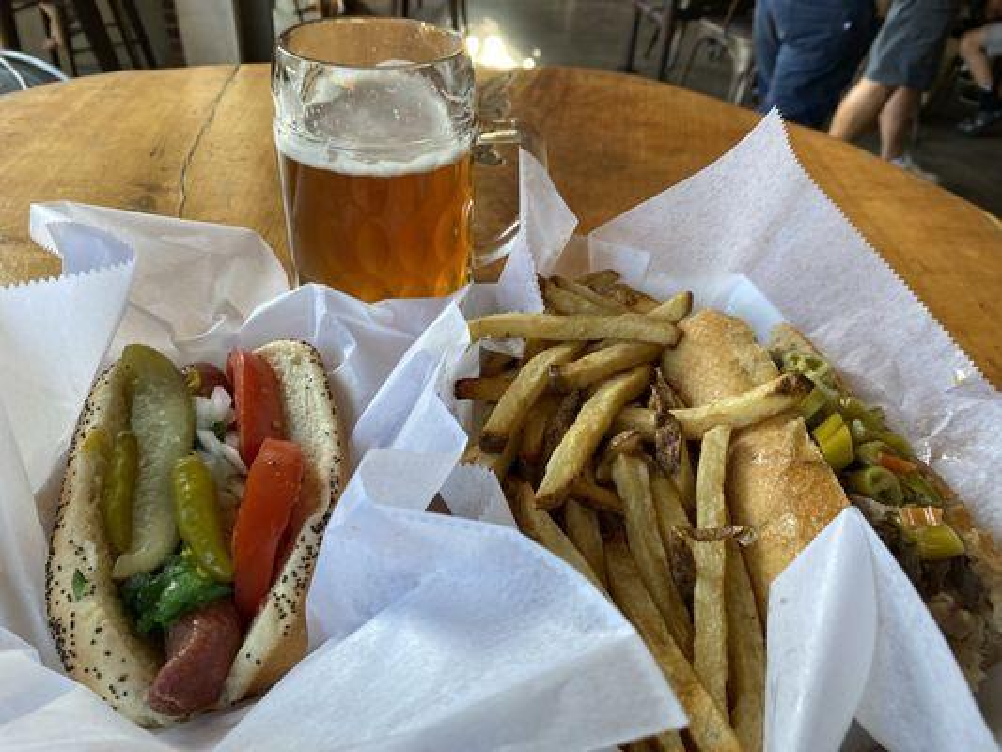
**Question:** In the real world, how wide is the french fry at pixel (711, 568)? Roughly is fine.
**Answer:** 1 centimeter

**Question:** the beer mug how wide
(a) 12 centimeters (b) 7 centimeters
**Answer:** a

